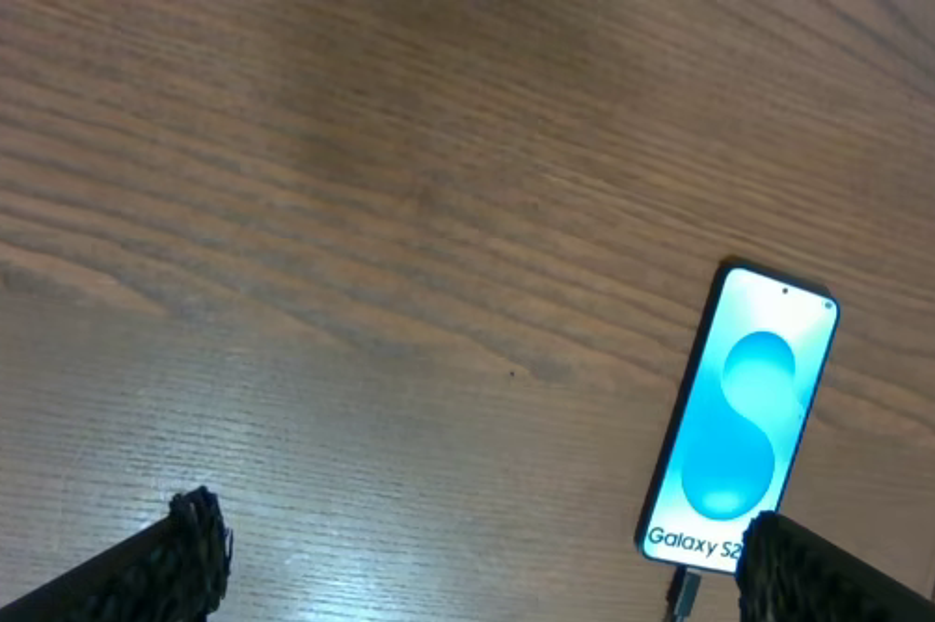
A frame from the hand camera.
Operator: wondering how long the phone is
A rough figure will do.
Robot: 6 inches
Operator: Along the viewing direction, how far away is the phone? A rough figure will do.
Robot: 12 inches
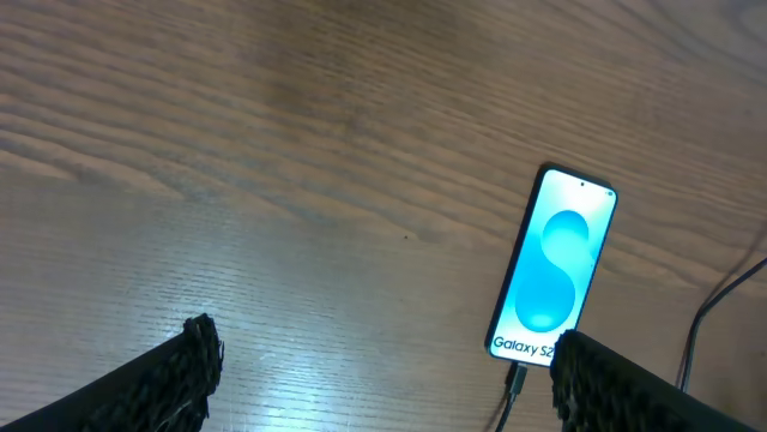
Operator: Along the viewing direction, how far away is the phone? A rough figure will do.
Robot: 12 inches
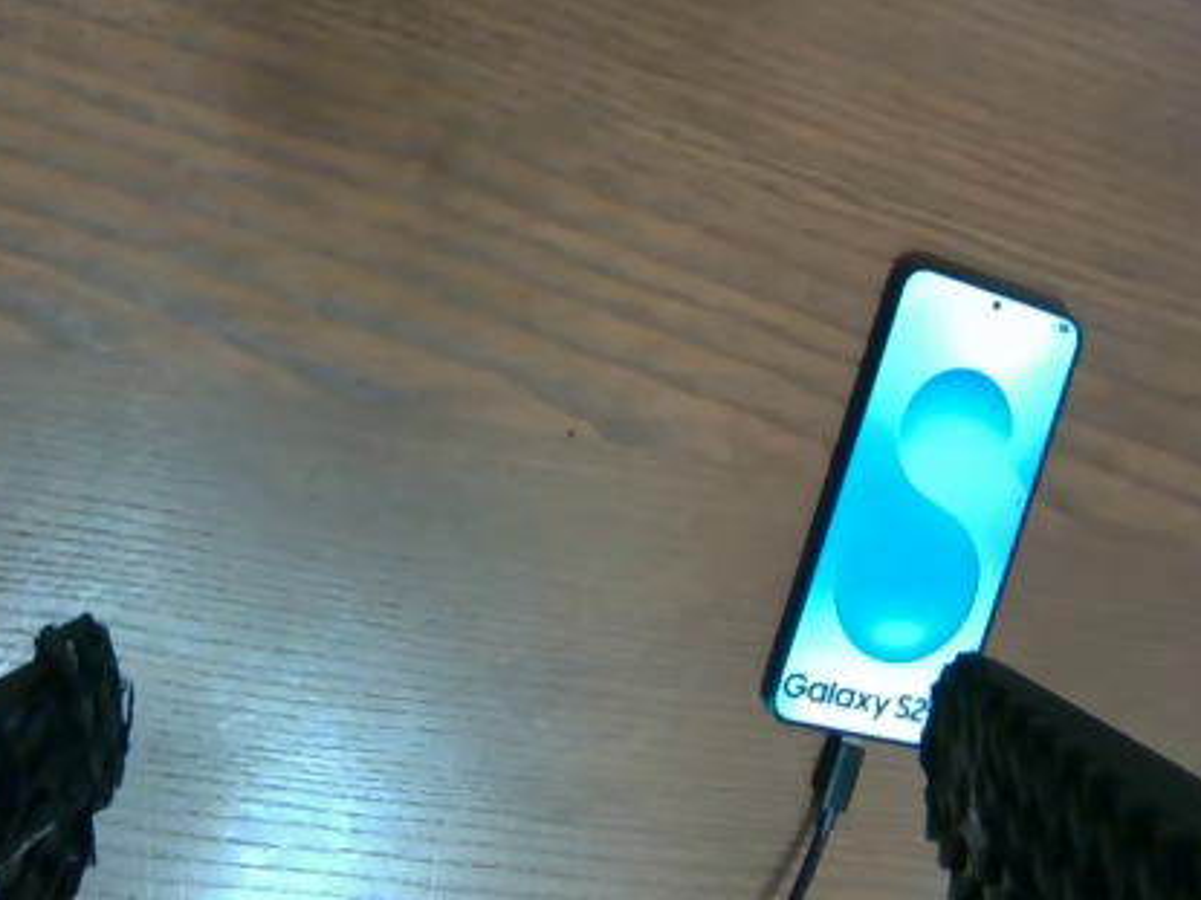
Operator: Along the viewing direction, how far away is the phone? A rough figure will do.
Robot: 12 inches
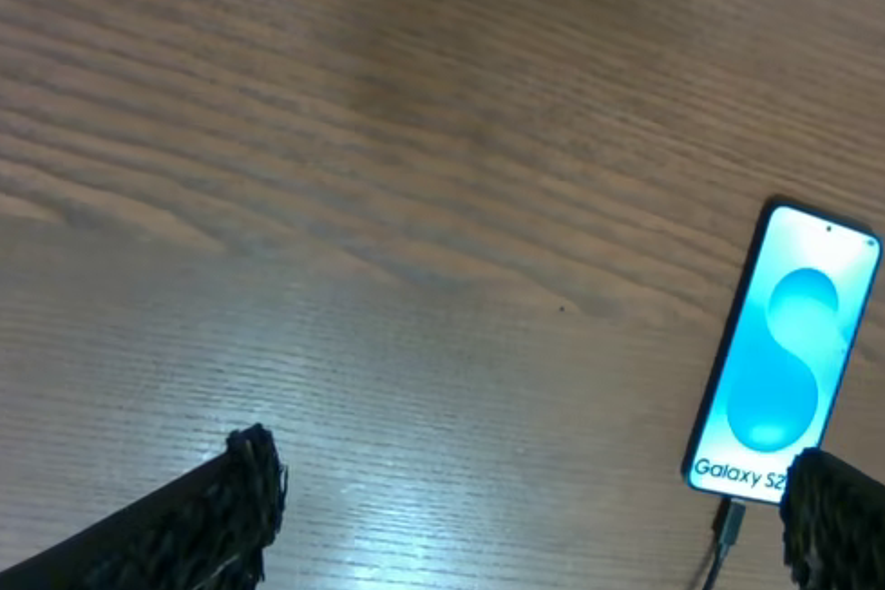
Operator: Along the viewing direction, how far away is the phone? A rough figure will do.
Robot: 12 inches
